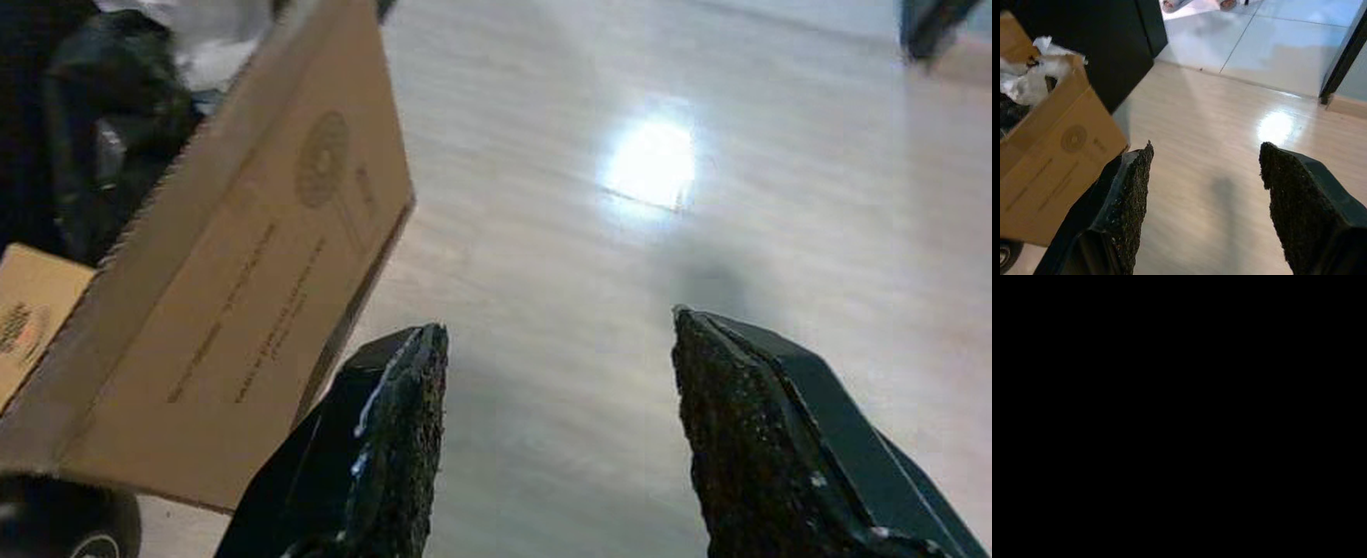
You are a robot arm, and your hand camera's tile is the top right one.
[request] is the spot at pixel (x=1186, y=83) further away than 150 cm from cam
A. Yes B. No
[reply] B
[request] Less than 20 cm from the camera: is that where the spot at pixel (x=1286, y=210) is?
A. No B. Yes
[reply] B
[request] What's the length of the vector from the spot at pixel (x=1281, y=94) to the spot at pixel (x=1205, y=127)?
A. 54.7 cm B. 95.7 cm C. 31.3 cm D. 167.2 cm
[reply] C
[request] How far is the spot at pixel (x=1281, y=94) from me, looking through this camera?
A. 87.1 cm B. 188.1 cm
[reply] A
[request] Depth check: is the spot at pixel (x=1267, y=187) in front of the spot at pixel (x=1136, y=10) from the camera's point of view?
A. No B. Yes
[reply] B
